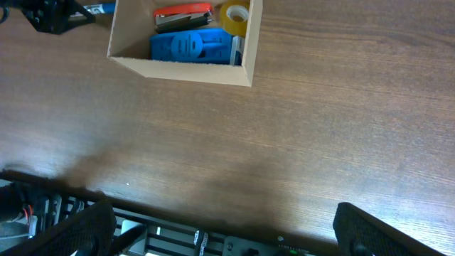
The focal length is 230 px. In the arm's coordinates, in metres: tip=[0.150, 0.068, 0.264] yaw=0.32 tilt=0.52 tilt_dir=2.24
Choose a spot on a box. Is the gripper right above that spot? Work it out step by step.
Box: at (133, 24)
Where the gripper would land: (259, 158)
Error right in the image ≈ -0.192 m
Error up in the image ≈ 0.210 m
Image right, in the arm's axes = (cos(yaw), sin(yaw)) = (cos(0.32), sin(0.32)) = (0.949, 0.315)
Image up, in the arm's axes = (-sin(yaw), cos(yaw)) = (-0.315, 0.949)
Move = error right × image right + error up × image up = -0.192 × (0.949, 0.315) + 0.210 × (-0.315, 0.949) = (-0.248, 0.139) m
Target = tip + move = (0.150, 0.068) + (-0.248, 0.139) = (-0.098, 0.207) m
Distance to move = √((-0.248)² + 0.139²) = 0.284 m
Lined up (within 0.02 m)? 0.284 ≥ 0.02, so no
